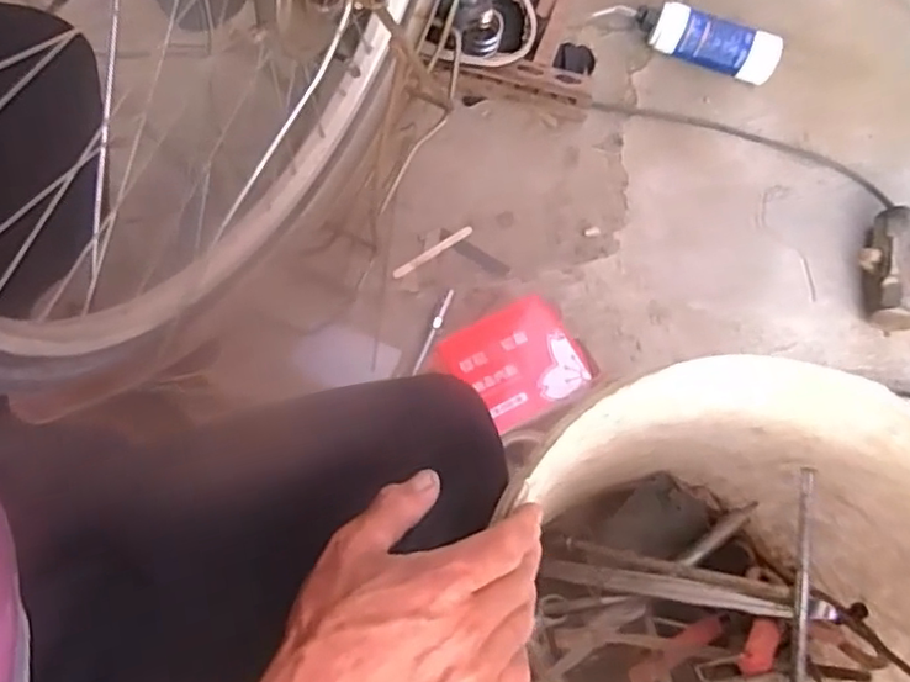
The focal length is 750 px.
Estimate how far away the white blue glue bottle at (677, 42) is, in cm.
98.0
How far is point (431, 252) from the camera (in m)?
0.872
